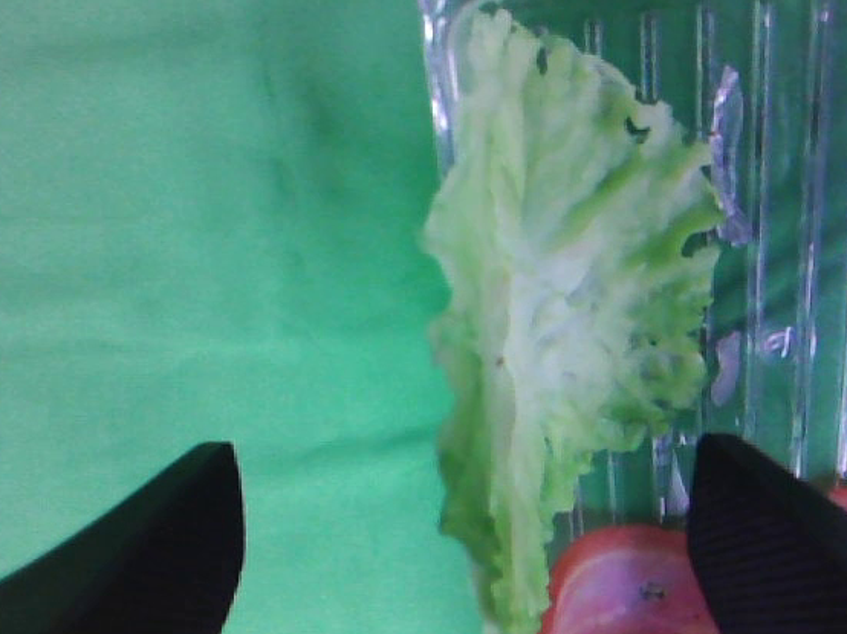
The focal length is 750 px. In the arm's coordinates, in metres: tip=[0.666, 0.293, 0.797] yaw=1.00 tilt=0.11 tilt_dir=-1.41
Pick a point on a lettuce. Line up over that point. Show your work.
Lettuce: pixel (574, 197)
Going straight down, the gripper lands at: (462, 491)
Gap right in the picture ≈ 0.018 m
Gap up in the picture ≈ 0.031 m
Picture right, in the arm's axes = (cos(yaw), sin(yaw)) = (cos(1.00), sin(1.00)) = (0.540, 0.841)
Picture up, in the arm's axes = (-sin(yaw), cos(yaw)) = (-0.841, 0.540)
Move = gap right × picture right + gap up × picture up = 0.018 × (0.540, 0.841) + 0.031 × (-0.841, 0.540) = (-0.016, 0.032) m
New position = tip + move = (0.666, 0.293) + (-0.016, 0.032) = (0.650, 0.325) m
Distance to move = √((-0.016)² + 0.032²) = 0.036 m
Lined up before the move (within 0.02 m)? 0.036 ≥ 0.02, so no
